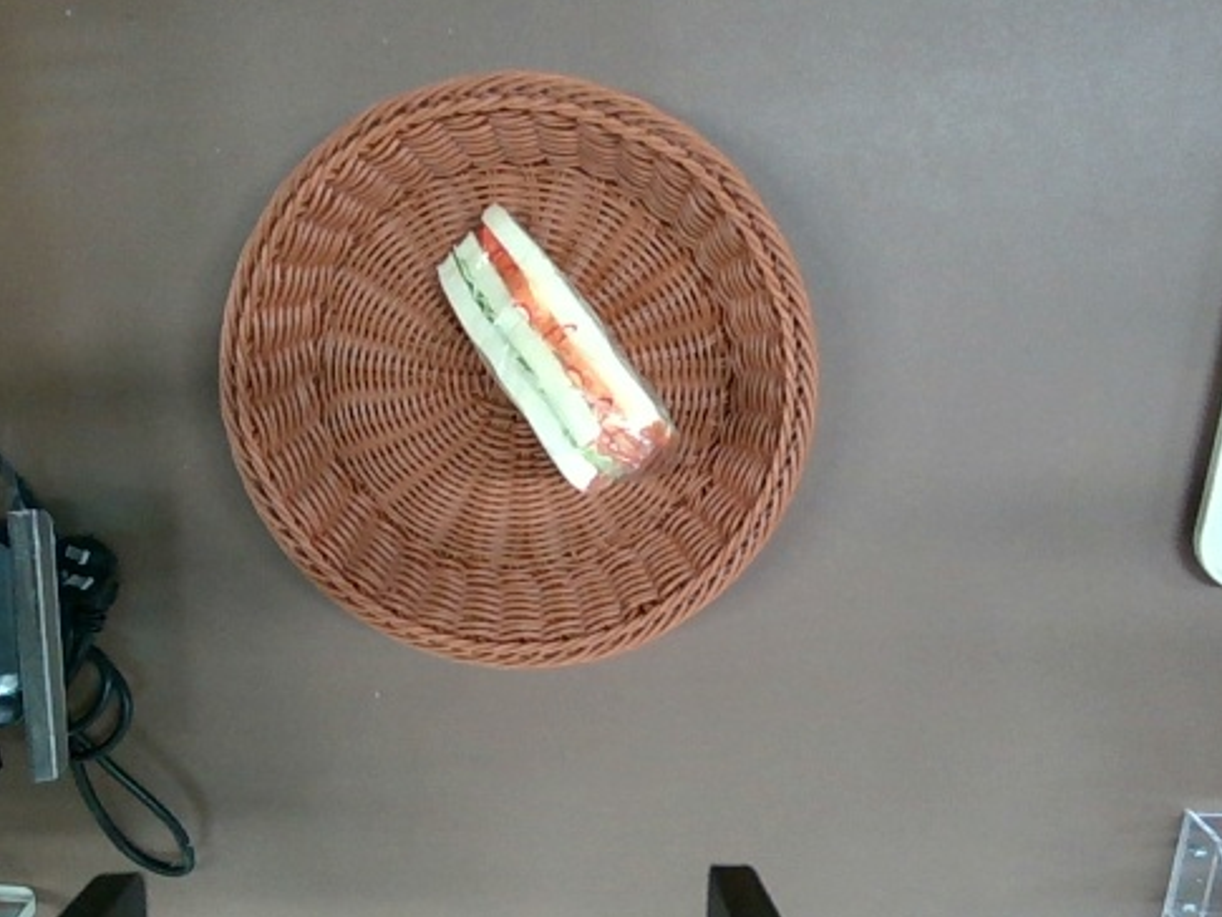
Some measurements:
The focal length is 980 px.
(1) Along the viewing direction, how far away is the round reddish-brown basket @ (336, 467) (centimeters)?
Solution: 53.1
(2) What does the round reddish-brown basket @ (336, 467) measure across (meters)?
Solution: 0.291
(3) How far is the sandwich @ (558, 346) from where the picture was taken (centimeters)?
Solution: 42.9
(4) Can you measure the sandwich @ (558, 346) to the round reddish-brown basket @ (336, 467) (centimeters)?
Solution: 16.6
